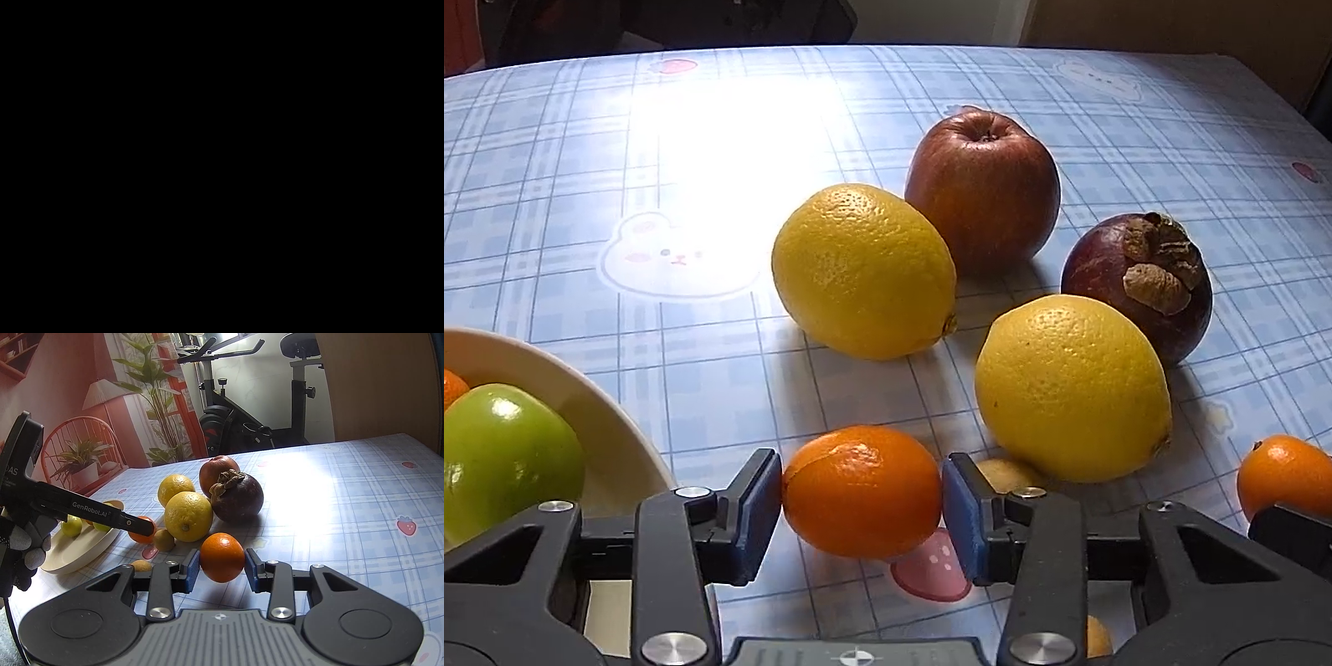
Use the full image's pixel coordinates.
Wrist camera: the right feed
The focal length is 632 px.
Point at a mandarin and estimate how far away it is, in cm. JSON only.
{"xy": [861, 491], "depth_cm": 12.7}
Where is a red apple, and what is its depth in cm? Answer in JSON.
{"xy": [984, 190], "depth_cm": 20.4}
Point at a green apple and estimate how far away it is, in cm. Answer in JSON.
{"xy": [503, 461], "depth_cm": 12.3}
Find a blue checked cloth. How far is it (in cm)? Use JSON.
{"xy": [537, 202], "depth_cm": 23.4}
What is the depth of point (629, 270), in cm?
21.6
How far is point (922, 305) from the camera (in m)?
0.182
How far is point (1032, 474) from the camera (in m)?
0.170
